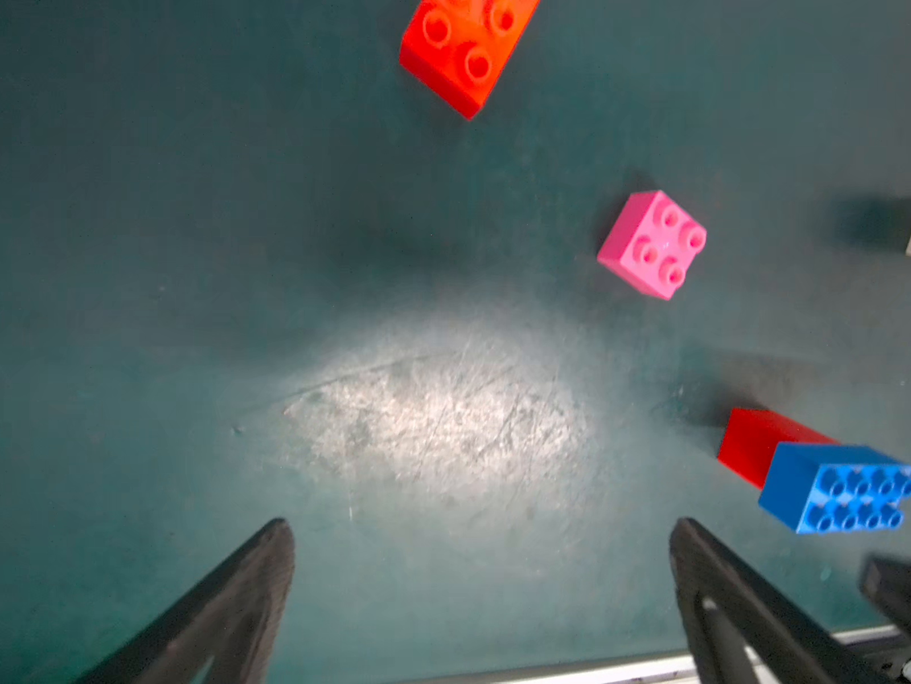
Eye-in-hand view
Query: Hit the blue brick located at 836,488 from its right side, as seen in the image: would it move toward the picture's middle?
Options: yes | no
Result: yes
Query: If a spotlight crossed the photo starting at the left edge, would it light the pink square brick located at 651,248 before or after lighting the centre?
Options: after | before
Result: after
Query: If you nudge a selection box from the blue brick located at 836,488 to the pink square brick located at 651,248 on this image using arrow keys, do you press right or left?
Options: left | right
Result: left
